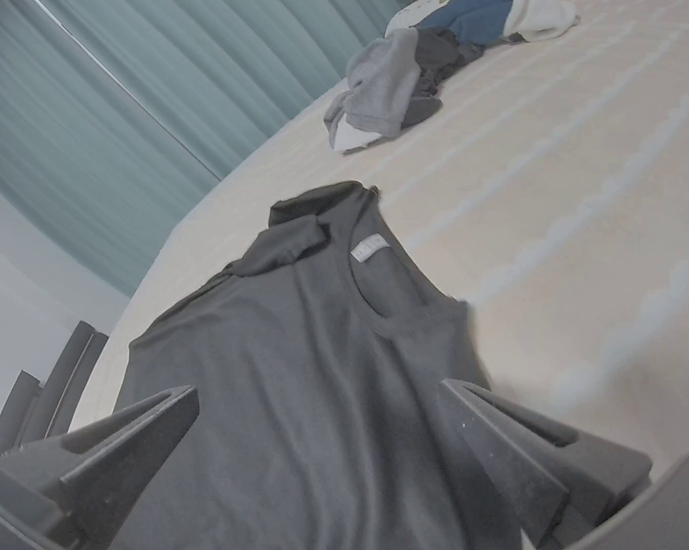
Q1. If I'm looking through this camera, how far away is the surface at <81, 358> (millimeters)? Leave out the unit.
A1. 1518

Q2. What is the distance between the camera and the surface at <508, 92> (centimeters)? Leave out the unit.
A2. 26.1

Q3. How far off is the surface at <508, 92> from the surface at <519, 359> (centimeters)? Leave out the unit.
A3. 31.5

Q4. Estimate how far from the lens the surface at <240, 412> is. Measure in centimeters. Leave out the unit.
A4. 21.5

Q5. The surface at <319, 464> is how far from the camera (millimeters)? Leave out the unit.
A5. 151

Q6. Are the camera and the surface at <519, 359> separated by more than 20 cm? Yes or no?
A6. no

